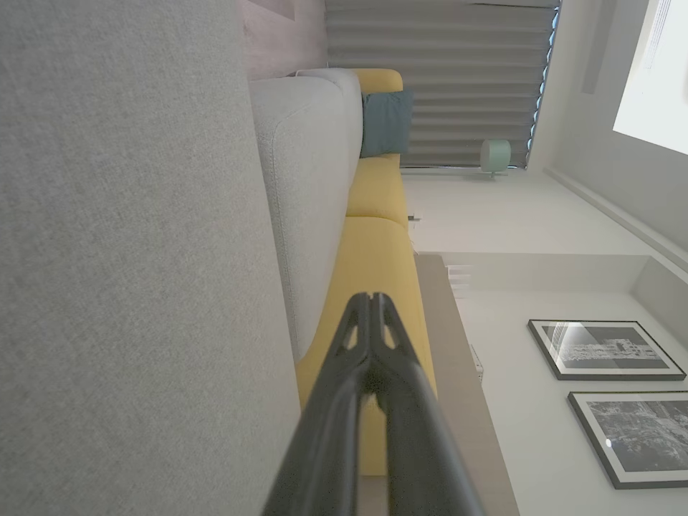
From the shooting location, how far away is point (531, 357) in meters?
1.664

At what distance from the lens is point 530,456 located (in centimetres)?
122.0

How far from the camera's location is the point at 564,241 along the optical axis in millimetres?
2167

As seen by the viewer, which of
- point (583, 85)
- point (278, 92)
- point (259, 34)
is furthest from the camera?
point (583, 85)

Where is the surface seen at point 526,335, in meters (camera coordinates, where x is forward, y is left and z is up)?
(1.798, -0.979, -0.418)

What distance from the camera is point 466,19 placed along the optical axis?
3.086 metres

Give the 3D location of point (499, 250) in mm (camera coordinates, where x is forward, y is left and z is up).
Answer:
(2084, -952, 47)

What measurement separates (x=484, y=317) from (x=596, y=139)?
2.132 m

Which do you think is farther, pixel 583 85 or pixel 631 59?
pixel 583 85

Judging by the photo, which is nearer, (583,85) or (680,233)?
(680,233)

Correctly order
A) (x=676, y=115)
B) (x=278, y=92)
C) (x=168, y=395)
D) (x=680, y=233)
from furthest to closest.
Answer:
(x=676, y=115) → (x=680, y=233) → (x=278, y=92) → (x=168, y=395)

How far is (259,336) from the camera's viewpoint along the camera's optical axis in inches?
14.41

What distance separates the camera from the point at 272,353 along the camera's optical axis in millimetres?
410

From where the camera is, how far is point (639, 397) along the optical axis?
138.1 cm

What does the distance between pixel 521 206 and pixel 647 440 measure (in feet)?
6.196

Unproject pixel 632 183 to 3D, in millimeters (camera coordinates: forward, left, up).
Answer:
(2415, -2123, 553)

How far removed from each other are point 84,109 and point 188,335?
14.0 cm

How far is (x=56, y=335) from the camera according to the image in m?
0.147

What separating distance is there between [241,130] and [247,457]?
31.4 cm

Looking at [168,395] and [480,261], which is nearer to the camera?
[168,395]

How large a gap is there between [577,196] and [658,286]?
1254 millimetres

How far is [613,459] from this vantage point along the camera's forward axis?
115.2cm

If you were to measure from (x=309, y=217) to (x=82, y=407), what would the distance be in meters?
0.597
